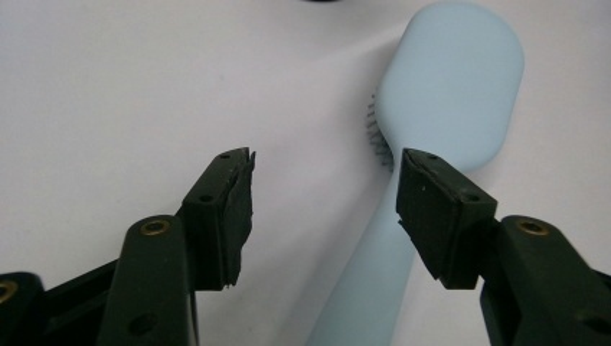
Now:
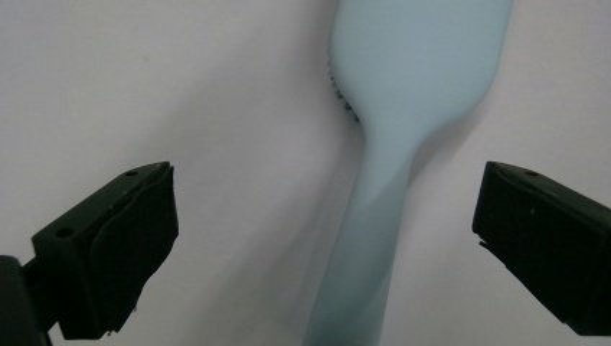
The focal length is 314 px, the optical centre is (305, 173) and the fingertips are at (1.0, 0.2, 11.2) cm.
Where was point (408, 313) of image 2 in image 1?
out of view
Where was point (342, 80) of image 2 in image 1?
[384, 111]
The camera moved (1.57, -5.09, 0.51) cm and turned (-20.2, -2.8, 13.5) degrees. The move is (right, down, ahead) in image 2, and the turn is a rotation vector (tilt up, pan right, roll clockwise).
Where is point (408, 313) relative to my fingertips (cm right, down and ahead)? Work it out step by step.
In image 1: out of view, so can't triangulate
Estimated depth: about 14.7 cm
Right of the camera = (x - centre x) * depth / focal length = (408 - 305) * 14.7 / 314 = 4.8 cm
Down from the camera = (y - centre y) * depth / focal length = (313 - 173) * 14.7 / 314 = 6.6 cm
Offset = (right, down, depth) - fingertips = (4.8, 6.6, 14.7) - (1.0, 0.2, 11.2) = (3.8, 6.4, 3.5) cm
Between the fingers? no
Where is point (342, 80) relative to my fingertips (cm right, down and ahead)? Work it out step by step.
In image 1: (384, 111)
Lens distortion: small
Corrected for the turn = (384, 111) rotated by (20.2, 2.8, -13.5) degrees = (380, -43)
Shift in y = -43 - 80 = -123 px
Pixels from centre = -43 - 173 = -216 px
Depth = (focal length * move down - pixels from centre * move ahead) / shift = (314 * (-5.09) - (-216) * 0.51) / (-123) = (-1598.26 - (-110.16)) / (-123) = -1488.1 / (-123) = 12.1 cm
Right of the camera = (x - centre x) * depth / focal length = (342 - 305) * 12.1 / 314 = 1.4 cm
Down from the camera = (y - centre y) * depth / focal length = (80 - 173) * 12.1 / 314 = -3.6 cm
Offset = (right, down, depth) - fingertips = (1.4, -3.6, 12.1) - (1.0, 0.2, 11.2) = (0.4, -3.8, 0.9) cm
Between the fingers? no
